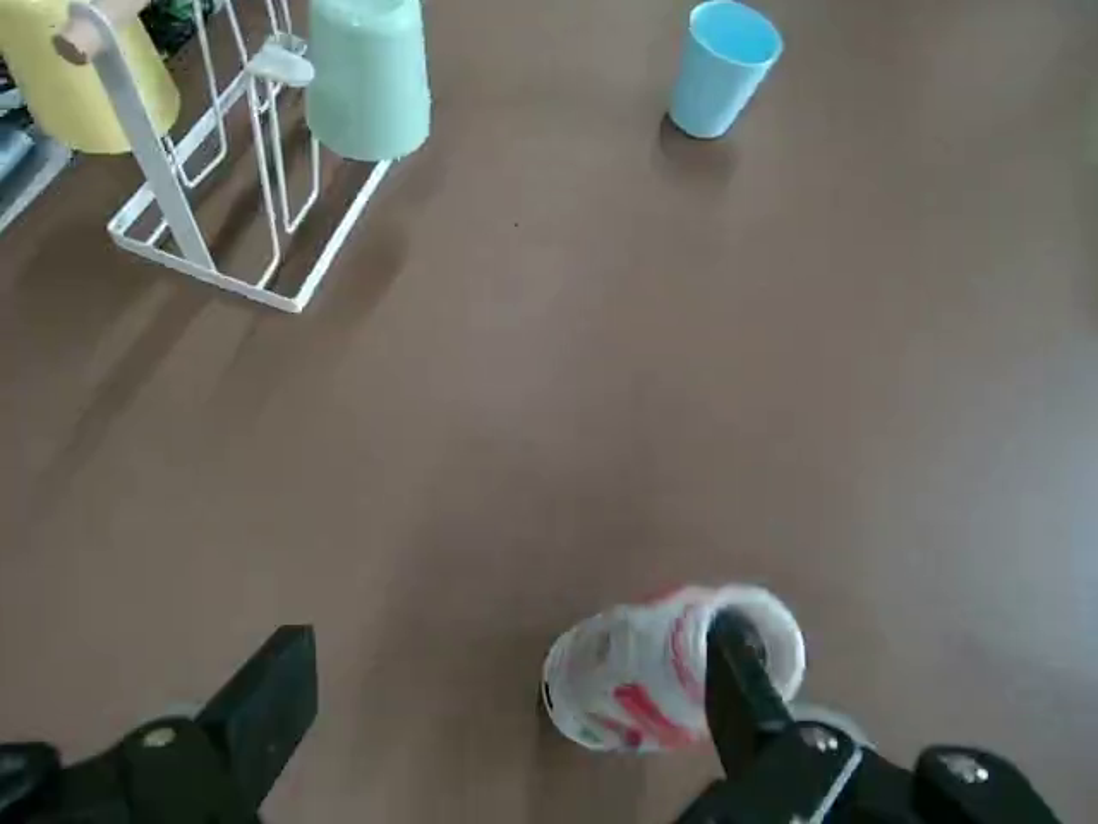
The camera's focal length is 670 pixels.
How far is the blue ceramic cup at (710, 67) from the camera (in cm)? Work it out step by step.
Physical span ≈ 6.8 cm
Endpoints: (679, 61), (762, 79)
Span in pixels = √((762 - 679)² + (79 - 61)²) = 85 px
Distance = focal length · physical span / span in pixels = 670 · 6.8 / 85 = 53.6 cm
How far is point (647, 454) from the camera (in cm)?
44.4
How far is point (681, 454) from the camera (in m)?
0.449
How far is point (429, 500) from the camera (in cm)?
40.4
